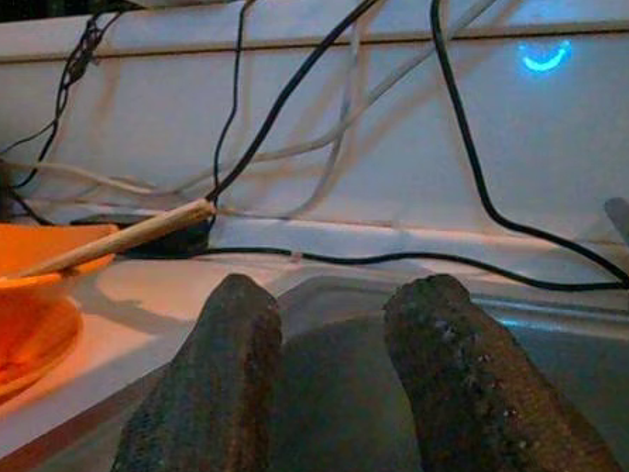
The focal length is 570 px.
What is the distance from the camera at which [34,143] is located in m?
0.656

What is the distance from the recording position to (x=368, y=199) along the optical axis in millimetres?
520

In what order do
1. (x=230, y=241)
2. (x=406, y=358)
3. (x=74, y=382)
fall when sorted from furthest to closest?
1. (x=230, y=241)
2. (x=74, y=382)
3. (x=406, y=358)

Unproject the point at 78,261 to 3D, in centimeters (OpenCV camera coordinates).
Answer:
(-10.7, 1.2, 24.8)

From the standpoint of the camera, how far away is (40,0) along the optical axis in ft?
2.351

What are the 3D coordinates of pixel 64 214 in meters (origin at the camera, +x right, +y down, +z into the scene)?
(-0.290, -0.024, 0.638)

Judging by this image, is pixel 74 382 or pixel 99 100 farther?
pixel 99 100

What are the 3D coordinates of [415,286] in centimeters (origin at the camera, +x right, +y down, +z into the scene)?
(1.8, 0.9, 10.0)

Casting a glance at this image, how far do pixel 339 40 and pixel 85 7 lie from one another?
1.230ft

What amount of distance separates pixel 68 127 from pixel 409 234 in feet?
1.330

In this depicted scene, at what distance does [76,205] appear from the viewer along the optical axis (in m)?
0.639

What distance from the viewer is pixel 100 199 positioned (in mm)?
625

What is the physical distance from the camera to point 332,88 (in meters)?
0.505

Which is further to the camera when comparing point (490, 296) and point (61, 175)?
point (61, 175)

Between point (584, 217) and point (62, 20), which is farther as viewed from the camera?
point (62, 20)

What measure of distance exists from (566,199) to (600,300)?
0.084 metres

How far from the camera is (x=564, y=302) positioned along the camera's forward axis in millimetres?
431

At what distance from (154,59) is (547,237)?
0.412 m

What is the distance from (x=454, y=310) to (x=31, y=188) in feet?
2.228

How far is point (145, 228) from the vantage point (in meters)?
0.231

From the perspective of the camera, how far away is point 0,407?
10.01 inches

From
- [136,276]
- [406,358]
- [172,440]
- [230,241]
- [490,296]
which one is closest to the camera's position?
[172,440]

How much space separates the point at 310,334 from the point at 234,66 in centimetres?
28.1
